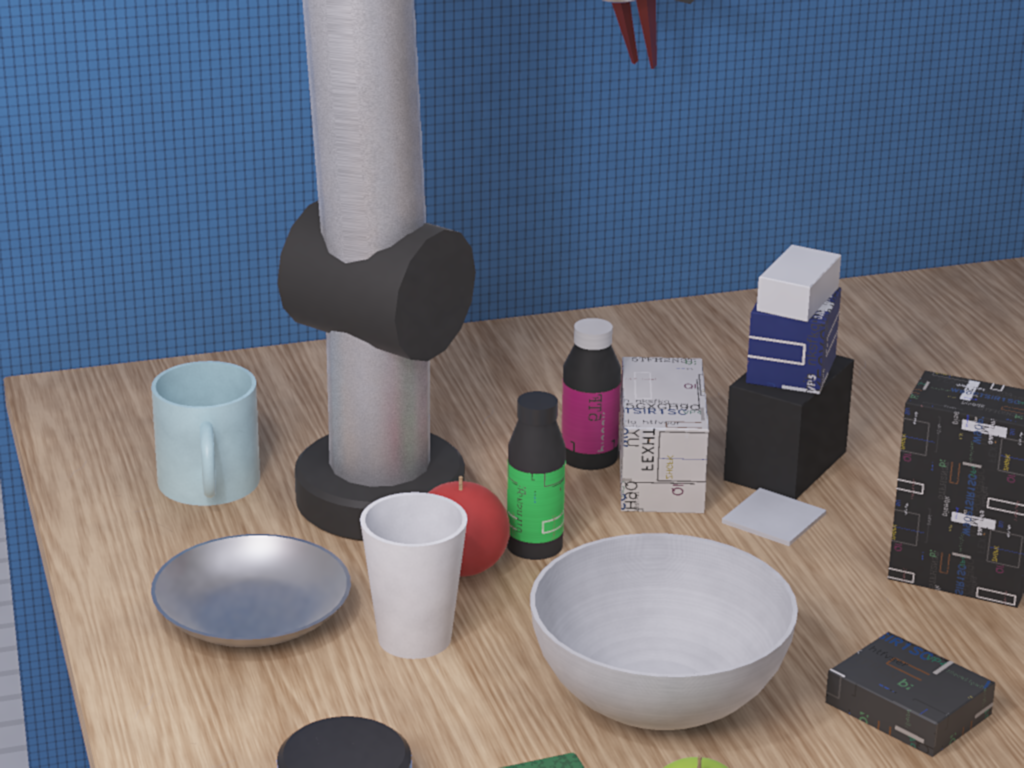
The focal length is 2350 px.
Not the pixel distance, the real one: how far is the bowl near (662,627) from the bottle near (536,479)? Reply in plain English.
The bowl near (662,627) and the bottle near (536,479) sit about 0.15 m from each other.
Straight-line distance, the box near (798,283) to the tile near (774,516)? Reply in plain English.
The box near (798,283) and the tile near (774,516) are 0.18 m apart.
how far away is the box near (798,283) from the camera in this shot
Reply in plain English.
The distance between the lens and the box near (798,283) is 1.78 m.
Camera-to-bottle near (536,479) range? Reply in plain English.
Measured from the camera, the bottle near (536,479) is 1.73 m away.
